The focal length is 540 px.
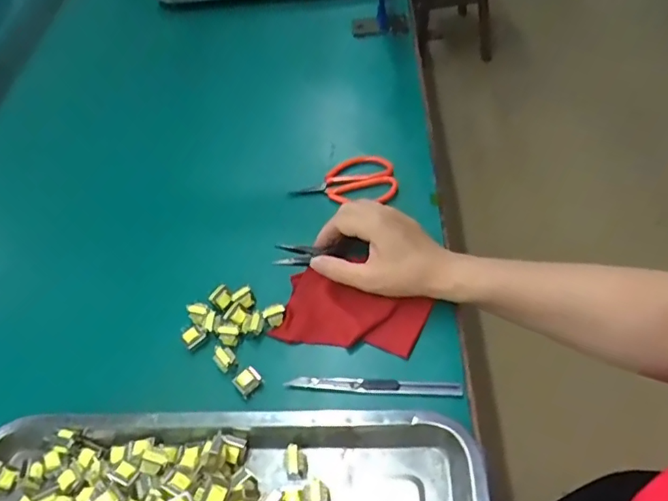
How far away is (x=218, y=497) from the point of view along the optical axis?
0.360 m

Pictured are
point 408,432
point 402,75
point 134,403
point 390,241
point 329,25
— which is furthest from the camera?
point 134,403

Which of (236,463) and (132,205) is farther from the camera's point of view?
(132,205)

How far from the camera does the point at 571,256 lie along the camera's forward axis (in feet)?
7.661

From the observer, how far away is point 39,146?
806 mm

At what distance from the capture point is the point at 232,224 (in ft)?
2.615

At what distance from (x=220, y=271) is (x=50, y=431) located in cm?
42.7

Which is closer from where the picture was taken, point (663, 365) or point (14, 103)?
point (663, 365)

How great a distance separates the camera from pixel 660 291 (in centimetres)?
40.7

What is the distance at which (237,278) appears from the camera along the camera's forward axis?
32.57 inches

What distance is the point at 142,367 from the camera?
872 mm

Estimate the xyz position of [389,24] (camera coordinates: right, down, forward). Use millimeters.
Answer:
(76, -313, 747)

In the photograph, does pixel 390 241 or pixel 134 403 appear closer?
pixel 390 241

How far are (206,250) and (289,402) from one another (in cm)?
42.6

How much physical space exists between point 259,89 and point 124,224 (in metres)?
0.296

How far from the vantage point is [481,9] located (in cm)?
194.0

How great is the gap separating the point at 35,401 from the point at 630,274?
2.719 feet

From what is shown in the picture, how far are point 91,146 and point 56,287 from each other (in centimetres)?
22.8

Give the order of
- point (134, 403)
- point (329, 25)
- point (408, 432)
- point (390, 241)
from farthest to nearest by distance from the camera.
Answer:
point (134, 403) → point (329, 25) → point (390, 241) → point (408, 432)

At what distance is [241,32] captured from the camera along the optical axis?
81.9 centimetres

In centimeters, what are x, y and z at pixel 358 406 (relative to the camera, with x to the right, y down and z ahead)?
(2.0, 12.7, 44.0)

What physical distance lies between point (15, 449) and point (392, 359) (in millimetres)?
308

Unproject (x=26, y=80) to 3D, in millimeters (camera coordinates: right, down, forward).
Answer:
(-454, -251, 796)
